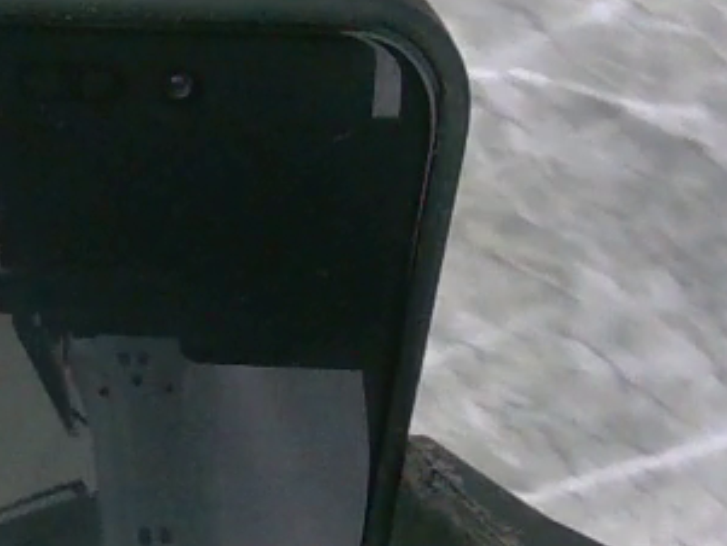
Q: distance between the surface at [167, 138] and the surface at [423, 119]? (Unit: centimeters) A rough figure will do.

3 centimeters

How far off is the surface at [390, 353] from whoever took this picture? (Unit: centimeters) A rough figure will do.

13 centimeters

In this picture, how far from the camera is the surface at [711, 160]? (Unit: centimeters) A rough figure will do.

26 centimeters

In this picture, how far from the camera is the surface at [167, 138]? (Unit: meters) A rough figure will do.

0.11 meters

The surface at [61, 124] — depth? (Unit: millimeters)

108 millimeters

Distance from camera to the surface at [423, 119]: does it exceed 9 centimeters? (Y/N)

Y

